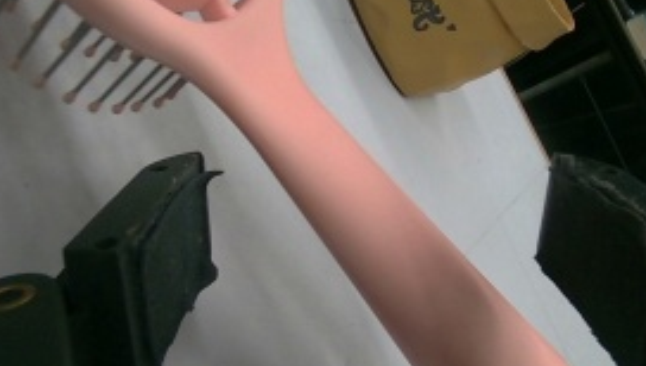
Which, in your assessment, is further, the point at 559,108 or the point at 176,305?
the point at 559,108

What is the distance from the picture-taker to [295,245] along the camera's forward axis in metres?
0.152

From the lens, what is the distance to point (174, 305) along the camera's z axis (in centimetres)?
7.8

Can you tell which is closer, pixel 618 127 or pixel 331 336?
pixel 331 336

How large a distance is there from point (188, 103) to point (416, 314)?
8.4 centimetres

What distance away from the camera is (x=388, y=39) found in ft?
0.766

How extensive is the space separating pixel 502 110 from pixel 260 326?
0.287m

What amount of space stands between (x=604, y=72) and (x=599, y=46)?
8.0 cm

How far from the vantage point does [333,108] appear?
19.6cm

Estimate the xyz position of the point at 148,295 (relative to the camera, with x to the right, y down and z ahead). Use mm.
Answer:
(-23, 15, 67)

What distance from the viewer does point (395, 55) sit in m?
0.235

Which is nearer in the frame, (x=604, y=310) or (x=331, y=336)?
(x=604, y=310)

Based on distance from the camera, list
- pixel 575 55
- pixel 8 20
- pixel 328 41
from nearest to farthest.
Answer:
pixel 8 20 → pixel 328 41 → pixel 575 55

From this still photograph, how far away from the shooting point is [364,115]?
21.1cm

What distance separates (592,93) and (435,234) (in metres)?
1.637

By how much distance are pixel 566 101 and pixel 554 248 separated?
1641 mm

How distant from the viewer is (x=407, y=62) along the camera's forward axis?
0.767 ft

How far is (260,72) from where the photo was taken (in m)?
0.086

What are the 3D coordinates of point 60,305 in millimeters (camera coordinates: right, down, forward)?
(-30, 14, 60)

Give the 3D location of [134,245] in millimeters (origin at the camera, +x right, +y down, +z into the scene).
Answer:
(-23, 8, 65)

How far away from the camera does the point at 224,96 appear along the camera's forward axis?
83 mm

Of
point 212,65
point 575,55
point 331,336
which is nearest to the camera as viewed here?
point 212,65

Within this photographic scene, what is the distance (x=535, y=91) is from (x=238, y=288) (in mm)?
1606
